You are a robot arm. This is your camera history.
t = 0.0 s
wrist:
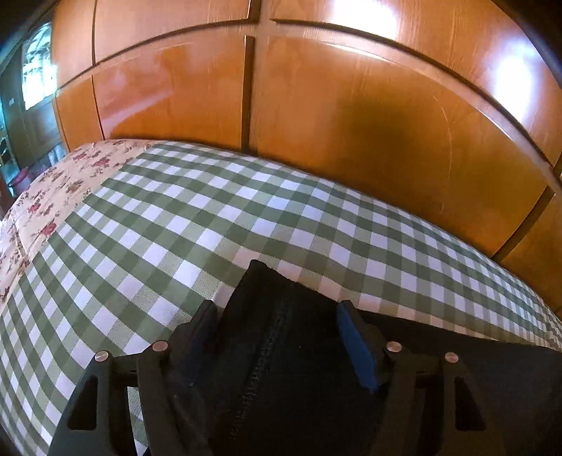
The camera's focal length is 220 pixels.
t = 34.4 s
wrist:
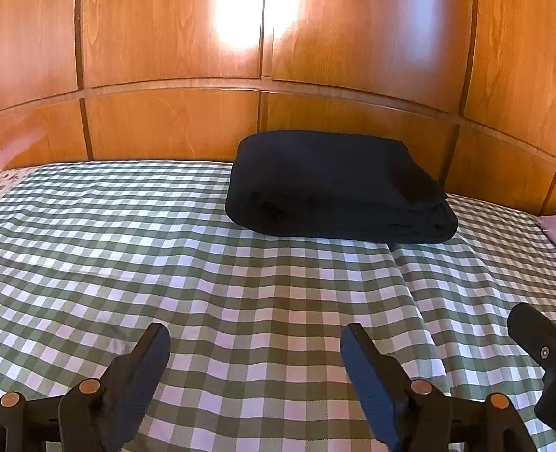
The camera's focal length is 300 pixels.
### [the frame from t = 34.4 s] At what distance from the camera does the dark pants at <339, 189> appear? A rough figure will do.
It's 315 millimetres away.

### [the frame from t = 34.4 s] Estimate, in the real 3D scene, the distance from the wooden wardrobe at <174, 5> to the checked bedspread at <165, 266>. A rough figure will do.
452 millimetres

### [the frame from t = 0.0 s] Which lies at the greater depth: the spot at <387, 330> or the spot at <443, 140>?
the spot at <443, 140>

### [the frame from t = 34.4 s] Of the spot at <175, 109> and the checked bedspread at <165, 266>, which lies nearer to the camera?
The checked bedspread at <165, 266> sits closer.

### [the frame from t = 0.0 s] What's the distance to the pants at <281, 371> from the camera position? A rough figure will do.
I'd estimate 90 millimetres.

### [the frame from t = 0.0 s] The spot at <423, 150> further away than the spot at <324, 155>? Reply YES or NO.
NO.

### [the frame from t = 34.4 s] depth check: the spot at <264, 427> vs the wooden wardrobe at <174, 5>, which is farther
Probably the wooden wardrobe at <174, 5>.

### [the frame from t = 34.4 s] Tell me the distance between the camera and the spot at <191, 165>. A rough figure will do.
I'd estimate 502 millimetres.

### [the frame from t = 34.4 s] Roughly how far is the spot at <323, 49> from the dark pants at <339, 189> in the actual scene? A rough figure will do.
About 289 millimetres, straight-line.

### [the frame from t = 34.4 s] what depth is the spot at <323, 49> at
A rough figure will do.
The camera is 440 millimetres from the spot at <323, 49>.

